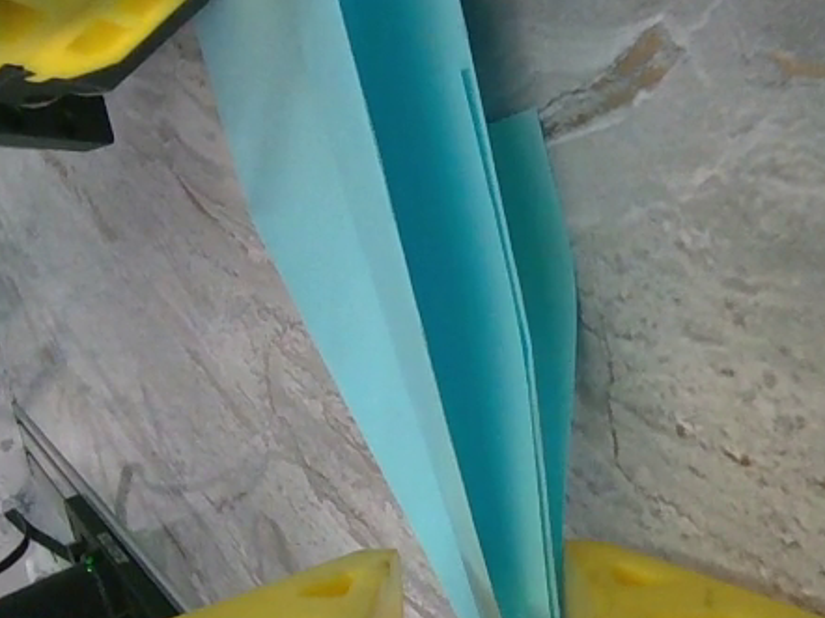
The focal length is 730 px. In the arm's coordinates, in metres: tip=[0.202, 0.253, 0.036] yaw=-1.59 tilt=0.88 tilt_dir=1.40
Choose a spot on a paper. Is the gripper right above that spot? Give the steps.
Paper: pixel (465, 441)
Spot straight below the gripper: (511, 563)
Gap right in the picture ≈ -0.009 m
Gap up in the picture ≈ 0.014 m
Picture right, in the arm's axes = (cos(yaw), sin(yaw)) = (cos(-1.59), sin(-1.59)) = (-0.019, -1.000)
Picture up, in the arm's axes = (-sin(yaw), cos(yaw)) = (1.000, -0.019)
Move = gap right × picture right + gap up × picture up = -0.009 × (-0.019, -1.000) + 0.014 × (1.000, -0.019) = (0.014, 0.009) m
Goal = tip + move = (0.202, 0.253) + (0.014, 0.009) = (0.216, 0.262) m
Length of the move = √(0.014² + 0.009²) = 0.017 m
Lined up (within 0.02 m)? 0.017 < 0.02, so yes
